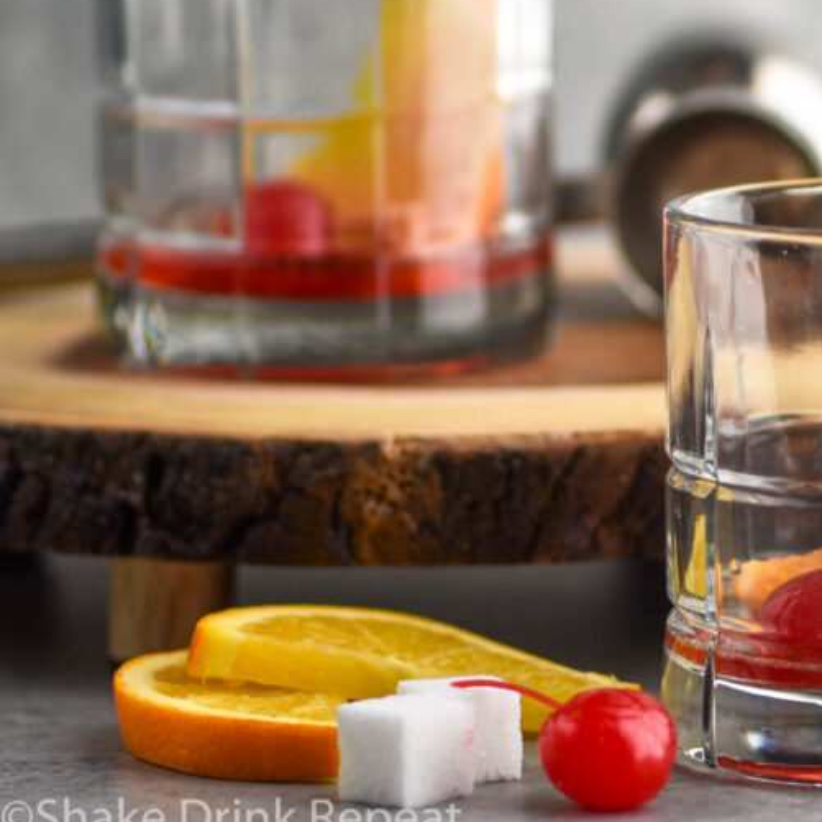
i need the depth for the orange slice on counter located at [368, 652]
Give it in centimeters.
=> I'd estimate 64 centimeters.
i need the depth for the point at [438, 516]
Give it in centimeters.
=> About 67 centimeters.
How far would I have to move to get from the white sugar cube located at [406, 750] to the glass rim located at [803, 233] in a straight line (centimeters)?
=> Approximately 10 centimeters.
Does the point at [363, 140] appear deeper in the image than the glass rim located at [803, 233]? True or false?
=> true
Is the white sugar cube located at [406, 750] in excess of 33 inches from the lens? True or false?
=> false
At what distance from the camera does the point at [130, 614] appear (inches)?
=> 27 inches.
